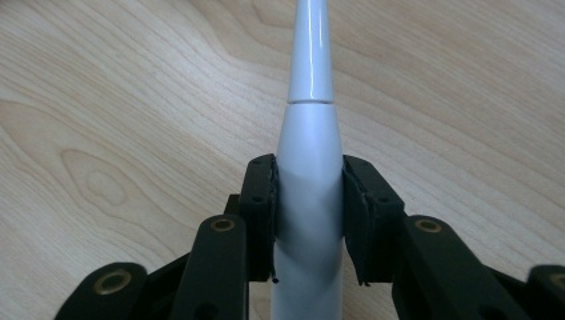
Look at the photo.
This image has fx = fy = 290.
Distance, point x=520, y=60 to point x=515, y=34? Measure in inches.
0.6 inches.

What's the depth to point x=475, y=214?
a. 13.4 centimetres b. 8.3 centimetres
a.

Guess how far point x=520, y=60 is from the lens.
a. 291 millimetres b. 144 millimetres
b.

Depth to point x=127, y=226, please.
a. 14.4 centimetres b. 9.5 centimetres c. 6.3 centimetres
a.

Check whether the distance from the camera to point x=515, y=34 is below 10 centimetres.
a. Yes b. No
b.

